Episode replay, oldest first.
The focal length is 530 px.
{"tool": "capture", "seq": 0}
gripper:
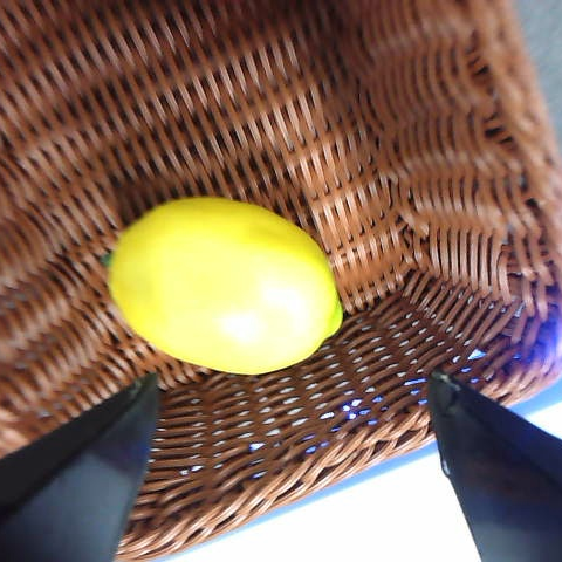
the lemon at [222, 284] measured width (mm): 57
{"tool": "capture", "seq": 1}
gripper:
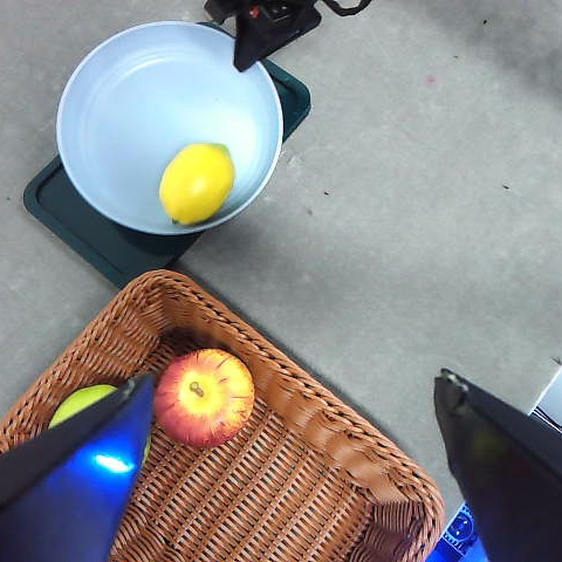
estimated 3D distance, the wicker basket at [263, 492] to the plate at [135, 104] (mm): 374
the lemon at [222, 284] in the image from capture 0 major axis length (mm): 82
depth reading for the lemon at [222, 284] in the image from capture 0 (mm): 165
